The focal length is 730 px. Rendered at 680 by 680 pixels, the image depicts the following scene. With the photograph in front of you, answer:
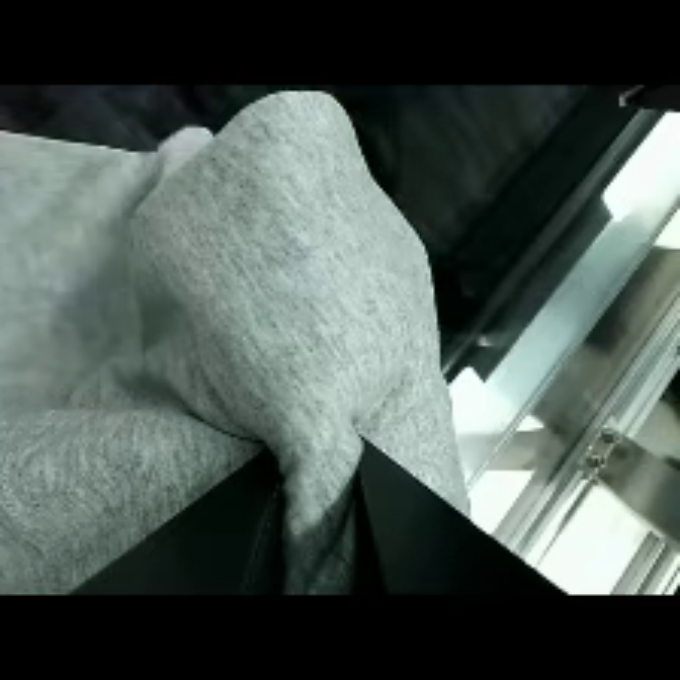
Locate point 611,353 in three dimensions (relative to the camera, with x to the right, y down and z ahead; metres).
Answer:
(0.197, 0.001, 0.488)

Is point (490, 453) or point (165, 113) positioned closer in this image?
point (165, 113)

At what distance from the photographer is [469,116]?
39.5cm

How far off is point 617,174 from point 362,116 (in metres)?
0.201

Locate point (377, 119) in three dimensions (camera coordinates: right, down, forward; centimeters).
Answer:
(3.1, -11.6, 36.5)

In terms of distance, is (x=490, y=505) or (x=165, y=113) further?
(x=490, y=505)

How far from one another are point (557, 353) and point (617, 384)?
0.062m

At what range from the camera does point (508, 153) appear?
16.31 inches

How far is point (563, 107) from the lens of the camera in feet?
1.428

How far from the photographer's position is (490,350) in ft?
1.423

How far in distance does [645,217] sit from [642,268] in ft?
0.113

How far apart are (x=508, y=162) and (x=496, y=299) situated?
78 millimetres

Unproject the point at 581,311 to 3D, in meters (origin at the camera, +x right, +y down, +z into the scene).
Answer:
(0.170, -0.026, 0.469)

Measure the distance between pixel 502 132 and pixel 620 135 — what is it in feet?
0.351

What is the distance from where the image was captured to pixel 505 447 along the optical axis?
1.463ft

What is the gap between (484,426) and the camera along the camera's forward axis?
0.435 m

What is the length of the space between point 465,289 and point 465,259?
0.017 meters

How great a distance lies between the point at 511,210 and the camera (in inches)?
16.68

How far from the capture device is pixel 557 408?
467mm

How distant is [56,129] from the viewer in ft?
0.945
